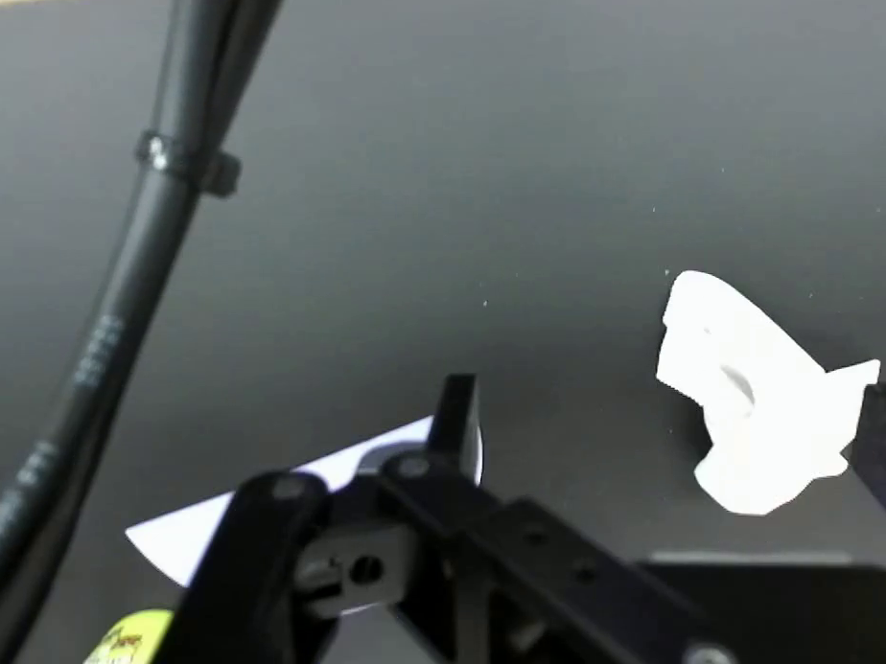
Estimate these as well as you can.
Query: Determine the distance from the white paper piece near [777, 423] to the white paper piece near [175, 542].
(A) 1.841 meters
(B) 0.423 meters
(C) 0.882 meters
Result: (B)
